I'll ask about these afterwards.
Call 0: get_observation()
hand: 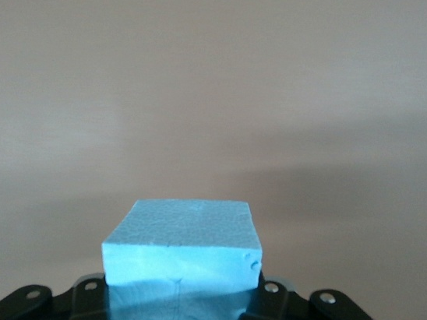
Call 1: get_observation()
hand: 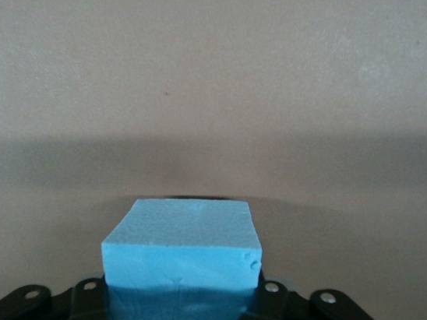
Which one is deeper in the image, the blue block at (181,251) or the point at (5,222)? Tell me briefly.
the point at (5,222)
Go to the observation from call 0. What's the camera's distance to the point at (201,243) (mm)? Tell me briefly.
Roughly 120 millimeters.
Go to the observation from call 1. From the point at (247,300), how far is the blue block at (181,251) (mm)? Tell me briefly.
34 millimeters
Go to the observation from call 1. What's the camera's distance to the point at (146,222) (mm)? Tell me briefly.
About 134 millimeters.
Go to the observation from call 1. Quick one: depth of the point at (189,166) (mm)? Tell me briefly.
The depth is 168 millimeters.
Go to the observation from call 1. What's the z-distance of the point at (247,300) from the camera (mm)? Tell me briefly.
Its depth is about 120 millimeters.
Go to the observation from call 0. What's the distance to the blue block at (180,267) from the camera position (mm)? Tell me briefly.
The depth is 118 millimeters.
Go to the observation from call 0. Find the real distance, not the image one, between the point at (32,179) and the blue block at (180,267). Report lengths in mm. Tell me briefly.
It's about 310 millimeters.
